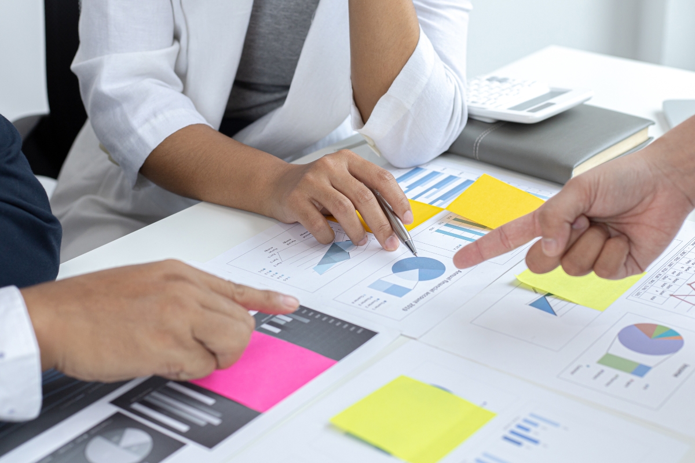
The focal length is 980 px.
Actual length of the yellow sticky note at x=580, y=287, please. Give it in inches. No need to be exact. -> It measures roughly 3 inches.
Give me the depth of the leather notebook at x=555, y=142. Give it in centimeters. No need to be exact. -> I'd say 88 centimeters.
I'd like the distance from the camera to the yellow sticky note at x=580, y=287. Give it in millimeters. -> The yellow sticky note at x=580, y=287 sits about 698 millimeters away.
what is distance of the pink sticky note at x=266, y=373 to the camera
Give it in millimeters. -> It's about 630 millimeters away.
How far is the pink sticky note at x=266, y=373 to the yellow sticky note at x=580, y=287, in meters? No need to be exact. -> It's about 0.23 meters.
